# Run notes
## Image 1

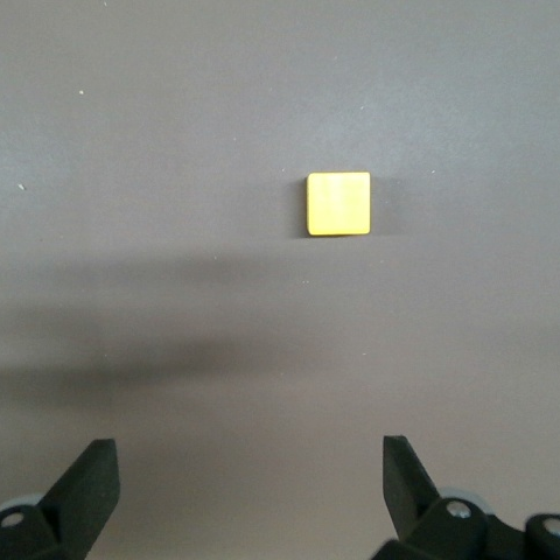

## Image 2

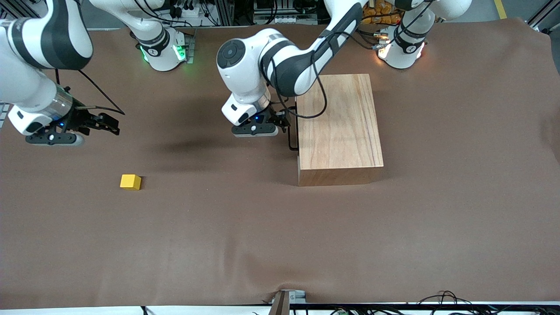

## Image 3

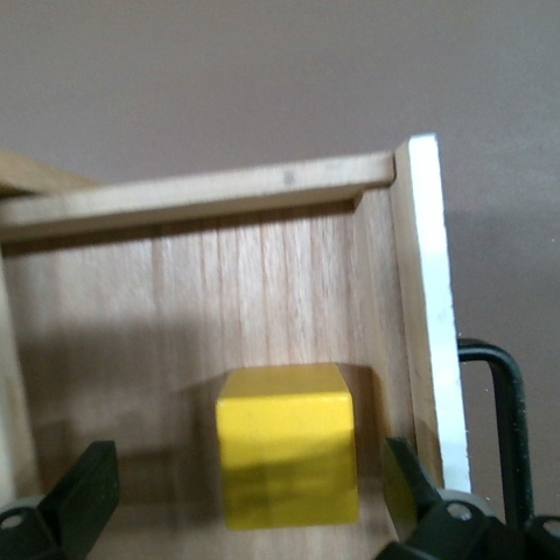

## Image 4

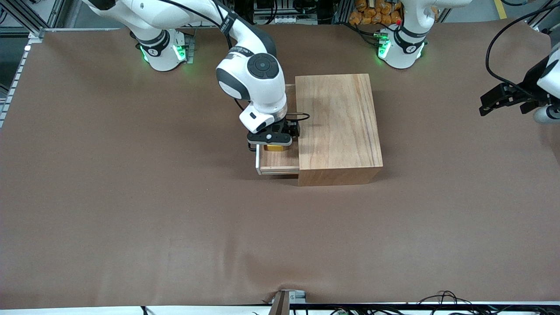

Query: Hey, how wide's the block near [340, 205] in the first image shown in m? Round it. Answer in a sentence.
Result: That'd be about 0.05 m.
